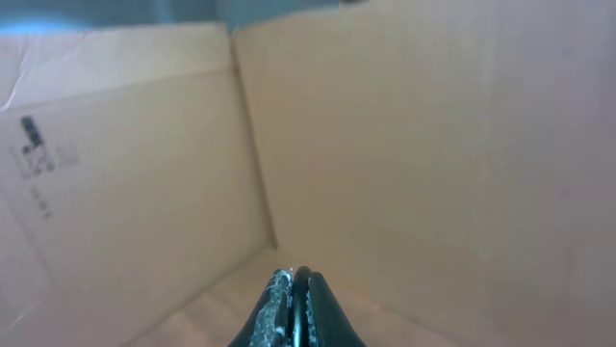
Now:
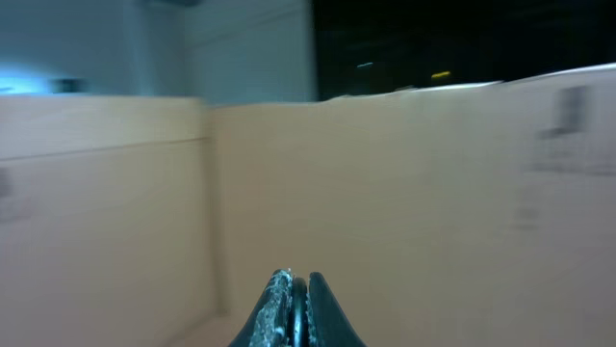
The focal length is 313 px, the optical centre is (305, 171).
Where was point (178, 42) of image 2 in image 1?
out of view
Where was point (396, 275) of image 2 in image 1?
[459, 200]
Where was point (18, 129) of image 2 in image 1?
[37, 73]
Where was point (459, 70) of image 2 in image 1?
out of view
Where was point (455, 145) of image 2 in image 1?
[552, 26]
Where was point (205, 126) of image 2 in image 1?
[230, 55]
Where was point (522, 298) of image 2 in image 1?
out of view
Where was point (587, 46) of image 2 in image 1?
out of view
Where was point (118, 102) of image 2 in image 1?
[133, 34]
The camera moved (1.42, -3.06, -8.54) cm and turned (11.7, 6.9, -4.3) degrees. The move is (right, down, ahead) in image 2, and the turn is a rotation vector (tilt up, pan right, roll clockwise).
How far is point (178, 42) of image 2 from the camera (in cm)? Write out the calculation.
In image 1: out of view, so can't triangulate
Depth by eye ≈ 418.6 cm
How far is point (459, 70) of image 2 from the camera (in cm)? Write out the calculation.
In image 1: out of view, so can't triangulate
Depth by eye ≈ 252.7 cm
